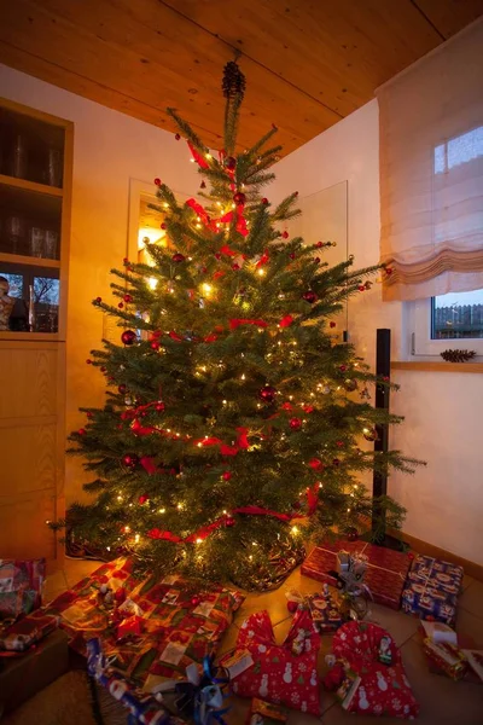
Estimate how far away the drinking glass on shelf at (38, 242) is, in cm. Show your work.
Opposite edges: (37, 227), (37, 257)
True size ≈ 13.5 cm
Size in the image = 257 - 227 = 30 px
Focal length ≈ 350 px
Depth = focal length · true size / size in the image = 350 · 13.5 / 30 = 157.5 cm
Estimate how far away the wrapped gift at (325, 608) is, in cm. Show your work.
Opposite edges: (314, 593), (336, 629)
True size ≈ 15.3 cm
Size in the image = √((336 - 314)² + (629 - 593)²) = 42 px
Depth = focal length · true size / size in the image = 350 · 15.3 / 42 = 127.5 cm
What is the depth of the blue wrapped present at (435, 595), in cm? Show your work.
Opposite edges: (438, 559), (424, 619)
True size ≈ 23.4 cm
Size in the image = √((438 - 424)² + (619 - 559)²) = 62 px
Depth = focal length · true size / size in the image = 350 · 23.4 / 62 = 132.1 cm
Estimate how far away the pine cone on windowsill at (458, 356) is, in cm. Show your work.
Opposite edges: (440, 355), (476, 355)
True size ≈ 16.3 cm
Size in the image = 476 - 440 = 36 px
Depth = focal length · true size / size in the image = 350 · 16.3 / 36 = 158.5 cm
